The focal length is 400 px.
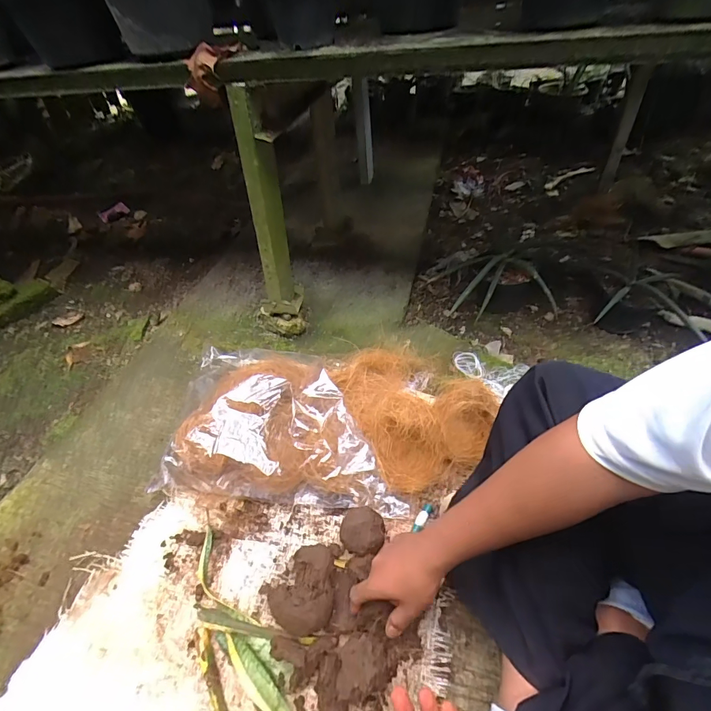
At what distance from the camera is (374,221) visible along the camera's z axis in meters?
1.34

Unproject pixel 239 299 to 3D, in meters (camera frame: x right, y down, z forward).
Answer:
(-0.316, -0.154, 1.098)

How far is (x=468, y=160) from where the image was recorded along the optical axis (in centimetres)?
166.2

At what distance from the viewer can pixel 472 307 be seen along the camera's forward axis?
1032 millimetres

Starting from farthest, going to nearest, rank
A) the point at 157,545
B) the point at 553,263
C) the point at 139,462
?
the point at 553,263
the point at 139,462
the point at 157,545

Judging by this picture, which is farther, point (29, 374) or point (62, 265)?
point (62, 265)

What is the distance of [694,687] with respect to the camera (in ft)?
1.05

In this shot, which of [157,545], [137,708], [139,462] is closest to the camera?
[137,708]

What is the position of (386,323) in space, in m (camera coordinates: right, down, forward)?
(0.077, -0.078, 0.980)

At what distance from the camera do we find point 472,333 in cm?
100.0

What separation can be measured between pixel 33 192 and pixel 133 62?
63.39 inches

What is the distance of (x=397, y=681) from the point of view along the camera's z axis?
0.51 meters

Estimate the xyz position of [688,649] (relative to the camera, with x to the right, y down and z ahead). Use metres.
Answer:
(0.277, 0.244, 0.333)

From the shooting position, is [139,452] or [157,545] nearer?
[157,545]

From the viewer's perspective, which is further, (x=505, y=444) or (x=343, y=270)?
(x=343, y=270)

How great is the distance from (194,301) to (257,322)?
0.21m

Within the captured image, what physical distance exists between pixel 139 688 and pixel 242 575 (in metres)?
0.17

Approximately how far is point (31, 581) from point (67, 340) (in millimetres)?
669

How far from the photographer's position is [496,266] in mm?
967

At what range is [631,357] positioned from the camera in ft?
2.99

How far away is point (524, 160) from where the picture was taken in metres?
1.71

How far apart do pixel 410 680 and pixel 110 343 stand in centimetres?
100.1

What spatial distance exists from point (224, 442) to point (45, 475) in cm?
39.5
